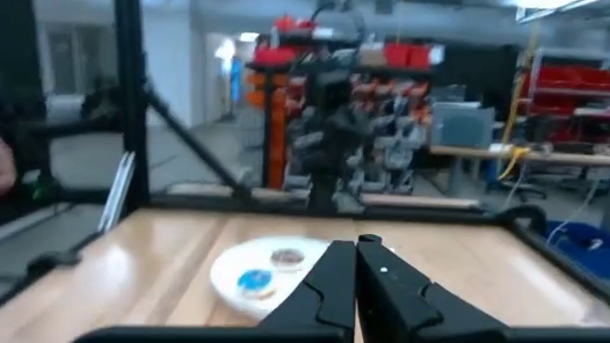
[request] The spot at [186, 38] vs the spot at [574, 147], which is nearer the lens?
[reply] The spot at [574, 147]
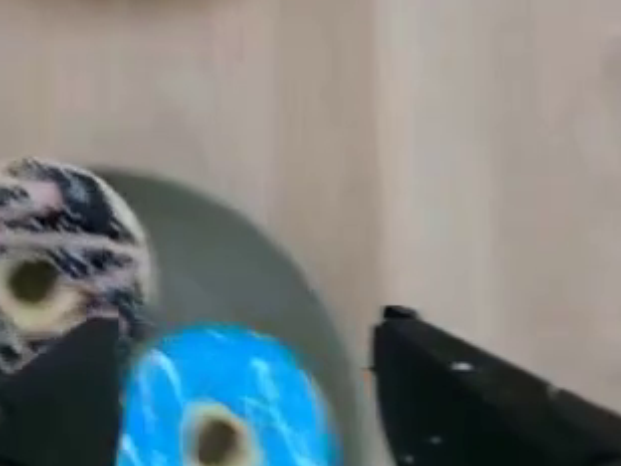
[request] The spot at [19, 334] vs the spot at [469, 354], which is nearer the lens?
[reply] The spot at [469, 354]
